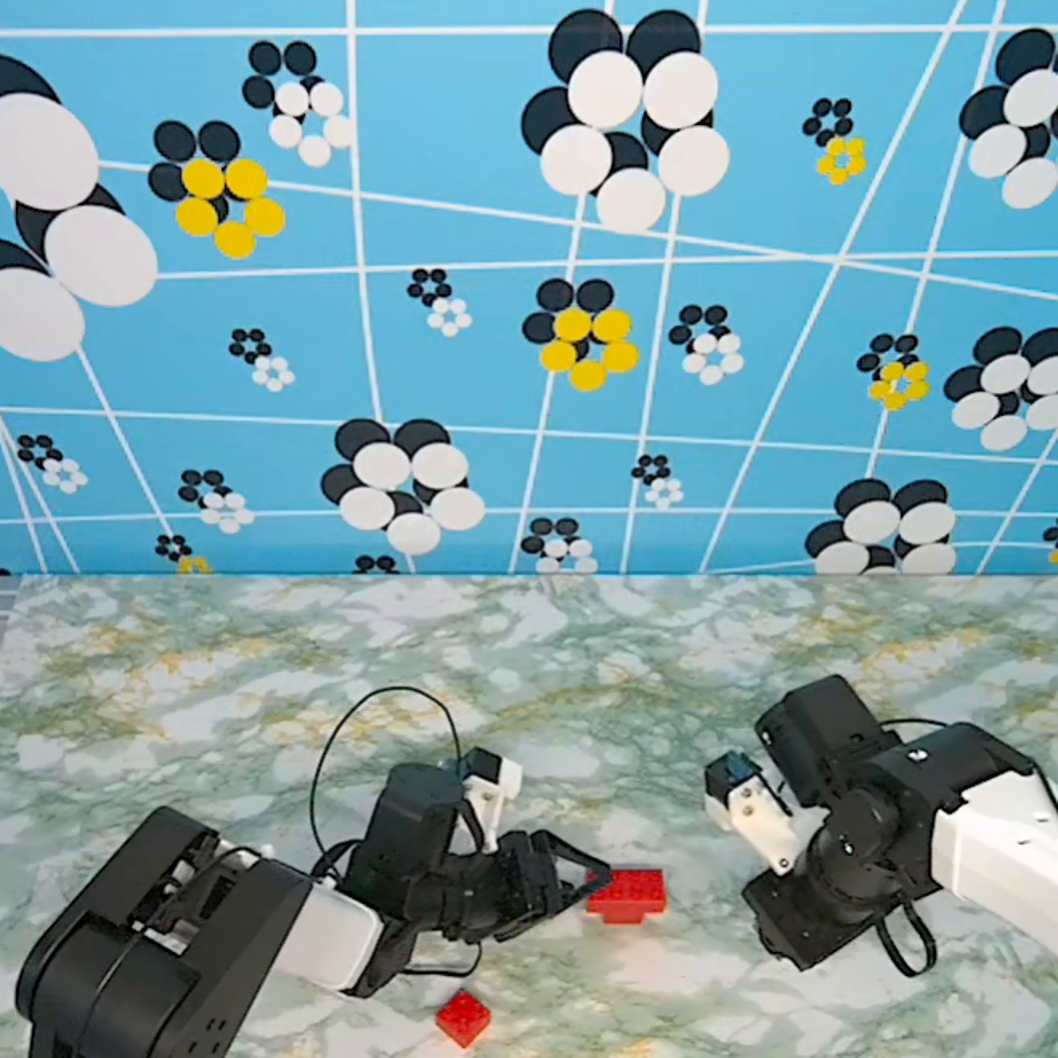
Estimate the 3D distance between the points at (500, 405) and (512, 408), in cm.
1.3
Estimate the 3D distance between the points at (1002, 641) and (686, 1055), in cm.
56.5
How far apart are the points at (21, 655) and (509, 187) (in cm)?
64.4
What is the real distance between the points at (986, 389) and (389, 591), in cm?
60.3
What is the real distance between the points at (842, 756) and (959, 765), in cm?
8.1
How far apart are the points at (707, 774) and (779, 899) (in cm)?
10.1
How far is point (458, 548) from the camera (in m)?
1.231
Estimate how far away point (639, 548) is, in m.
1.225
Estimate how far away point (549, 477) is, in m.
1.178
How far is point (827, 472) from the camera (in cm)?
117.6
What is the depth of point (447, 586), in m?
1.234
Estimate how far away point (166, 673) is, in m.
1.160
